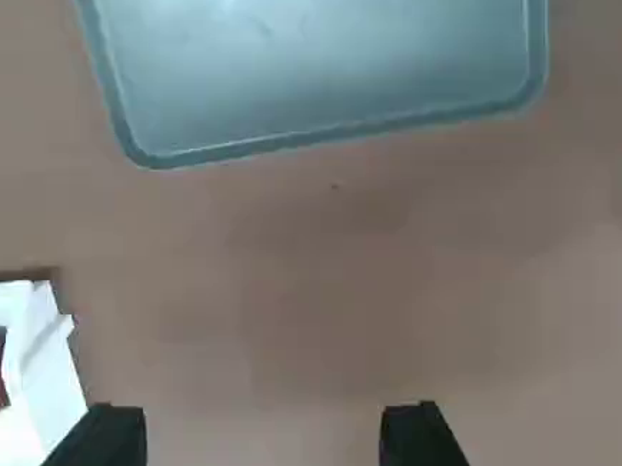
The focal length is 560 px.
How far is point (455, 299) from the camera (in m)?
0.518
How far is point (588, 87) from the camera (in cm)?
44.9
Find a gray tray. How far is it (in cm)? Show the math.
Location: (258, 20)
Endpoints: (85, 29), (546, 29)
Size in pixels = 546 - 85 = 461 px
Actual size ≈ 36.1 cm
Distance = focal length * actual size / size in pixels = 560 * 36.1 / 461 = 43.9 cm
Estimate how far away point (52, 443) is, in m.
0.475
